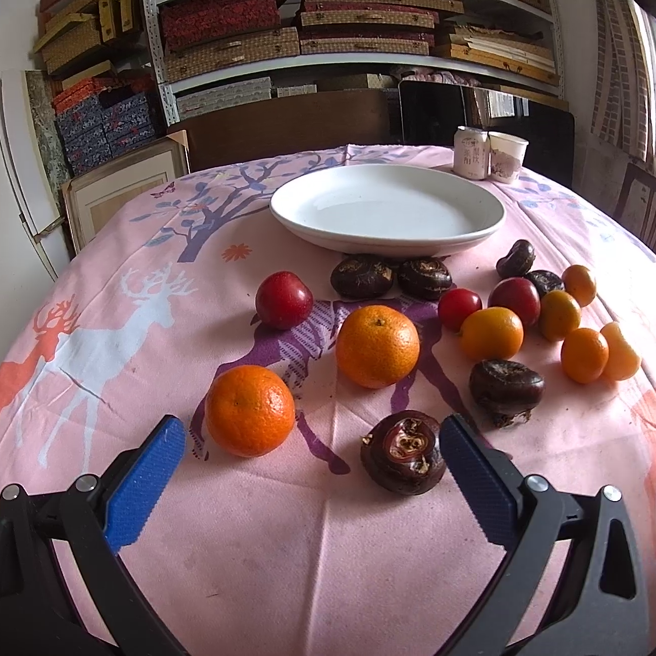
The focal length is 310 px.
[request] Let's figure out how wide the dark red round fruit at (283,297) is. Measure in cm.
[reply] The real-world width of the dark red round fruit at (283,297) is close to 3.7 centimeters.
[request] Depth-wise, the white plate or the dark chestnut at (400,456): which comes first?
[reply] Of the white plate and the dark chestnut at (400,456), nearest the camera position is the dark chestnut.
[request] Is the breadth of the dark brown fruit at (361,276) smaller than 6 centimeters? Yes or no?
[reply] yes
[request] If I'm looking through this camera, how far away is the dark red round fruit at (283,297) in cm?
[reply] The dark red round fruit at (283,297) is at a depth of 19.8 centimeters.
